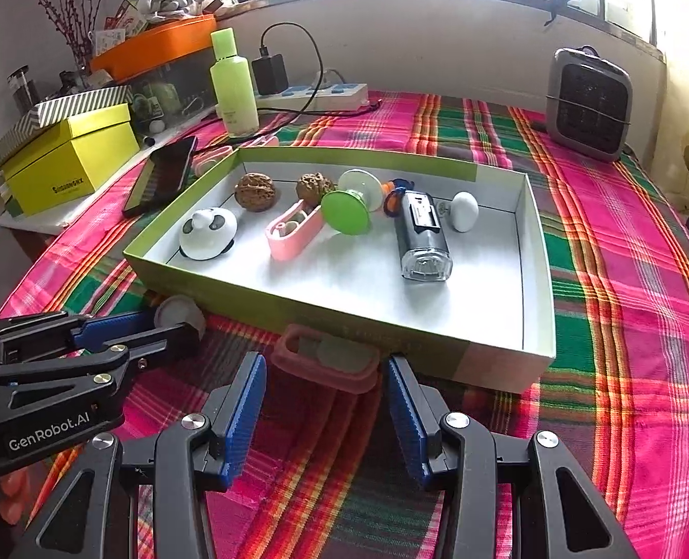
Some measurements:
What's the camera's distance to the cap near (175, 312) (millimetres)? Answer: approx. 154 mm
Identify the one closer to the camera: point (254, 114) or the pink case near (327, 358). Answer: the pink case near (327, 358)
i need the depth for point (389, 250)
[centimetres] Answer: approx. 19.5 cm
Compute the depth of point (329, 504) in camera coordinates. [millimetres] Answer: approx. 103 mm
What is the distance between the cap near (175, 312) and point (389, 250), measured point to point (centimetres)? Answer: approx. 13.1 cm
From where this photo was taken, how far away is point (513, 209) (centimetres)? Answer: approx. 20.8 cm
